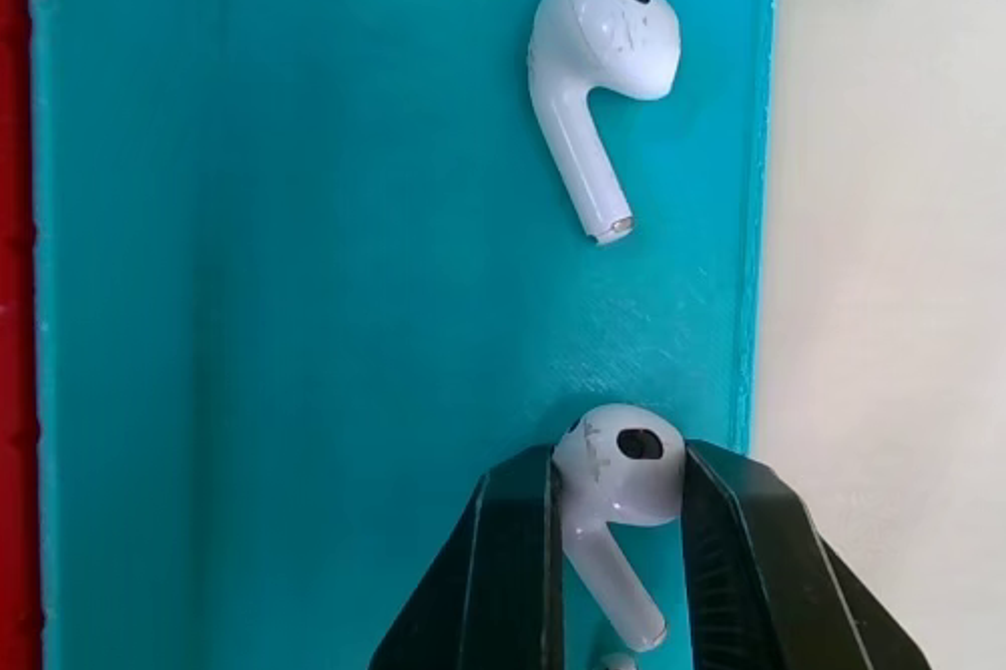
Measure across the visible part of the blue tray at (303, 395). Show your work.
Physical span ≈ 8.8 cm
Edge pixels: (43, 395), (749, 395)
Span in the image = 749 − 43 = 706 px
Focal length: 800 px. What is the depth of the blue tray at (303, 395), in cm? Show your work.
Distance from the camera = focal length × physical span / span in the image = 800 × 8.8 / 706 = 10.0 cm
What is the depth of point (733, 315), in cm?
11.6
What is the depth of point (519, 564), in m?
0.068
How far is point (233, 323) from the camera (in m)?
0.108
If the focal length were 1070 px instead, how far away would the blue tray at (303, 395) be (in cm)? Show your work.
Distance from the camera = focal length × physical span / span in the image = 1070 × 8.8 / 706 = 13.3 cm
